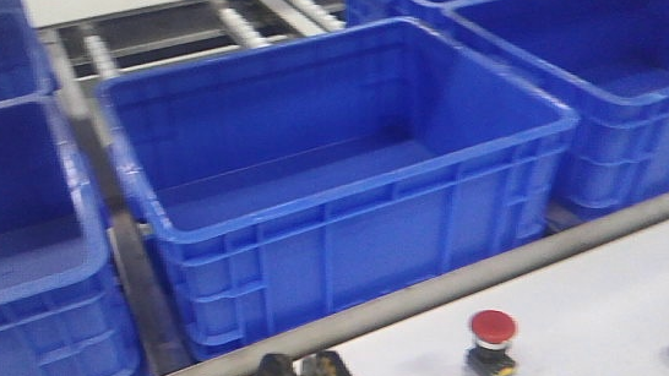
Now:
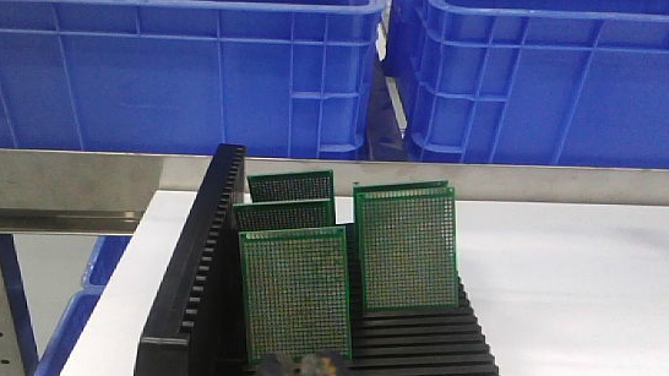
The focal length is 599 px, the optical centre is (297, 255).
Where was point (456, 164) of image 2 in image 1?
[241, 349]
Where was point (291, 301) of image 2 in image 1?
out of view
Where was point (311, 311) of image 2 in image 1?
out of view
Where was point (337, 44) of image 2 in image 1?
[70, 308]
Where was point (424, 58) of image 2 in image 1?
[171, 268]
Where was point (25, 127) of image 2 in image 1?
out of view
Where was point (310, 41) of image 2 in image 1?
[37, 314]
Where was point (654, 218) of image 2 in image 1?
[429, 333]
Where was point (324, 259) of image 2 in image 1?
out of view
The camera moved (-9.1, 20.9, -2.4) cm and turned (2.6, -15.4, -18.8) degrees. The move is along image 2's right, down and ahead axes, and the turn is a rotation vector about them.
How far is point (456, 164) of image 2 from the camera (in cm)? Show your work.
Same point in image 1: (241, 349)
Lens distortion: small
With the camera's turn undone = (241, 349) rotated by (-2.6, 15.4, 18.8) degrees = (368, 380)
Shift in y = 380 - 164 = 216 px
Pixels from centre = 380 - 255 = 125 px
Depth = (focal length · move down - pixels from centre · move ahead) / shift = (599 · 20.9 - 125 · (-2.4)) / 216 = (12519.1 - (-300)) / 216 = 12819.1 / 216 = 59.3 cm
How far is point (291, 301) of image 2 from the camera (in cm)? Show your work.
Same point in image 1: out of view, so can't triangulate
Depth ≈ 34.1 cm
